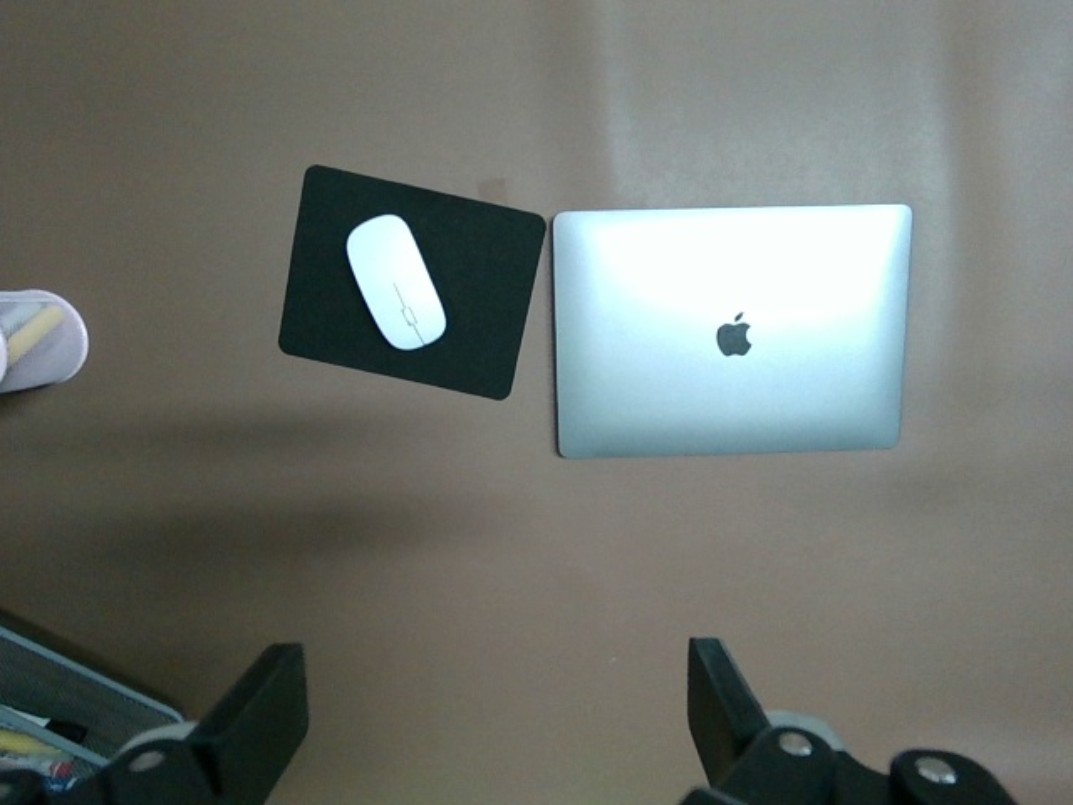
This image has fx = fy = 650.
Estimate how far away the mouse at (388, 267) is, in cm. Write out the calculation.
Physical size ≈ 11.0 cm
Edge pixels: (369, 221), (421, 346)
Size in the image = √((421 − 369)² + (346 − 221)²) = 135 px
Depth = focal length × physical size / size in the image = 650 × 11.0 / 135 = 53.0 cm
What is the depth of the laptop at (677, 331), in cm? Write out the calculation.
Physical size ≈ 30.1 cm
Edge pixels: (556, 335), (904, 326)
Size in the image = √((904 − 556)² + (335 − 326)²) = 348 px
Depth = focal length × physical size / size in the image = 650 × 30.1 / 348 = 56.2 cm
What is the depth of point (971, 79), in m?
0.53
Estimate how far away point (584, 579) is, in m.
0.60
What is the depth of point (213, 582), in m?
0.60
